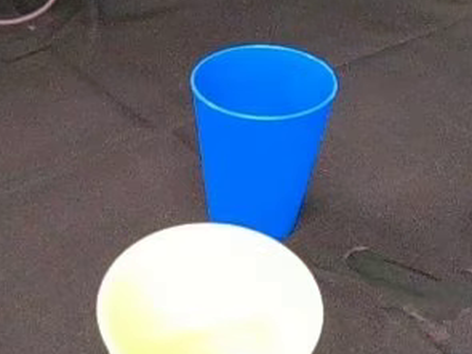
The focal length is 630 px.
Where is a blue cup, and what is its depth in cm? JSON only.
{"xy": [266, 98], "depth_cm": 31.2}
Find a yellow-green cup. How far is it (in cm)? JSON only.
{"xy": [208, 308], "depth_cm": 20.9}
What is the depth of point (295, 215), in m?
0.306
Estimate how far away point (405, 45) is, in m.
0.469
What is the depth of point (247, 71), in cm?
30.4
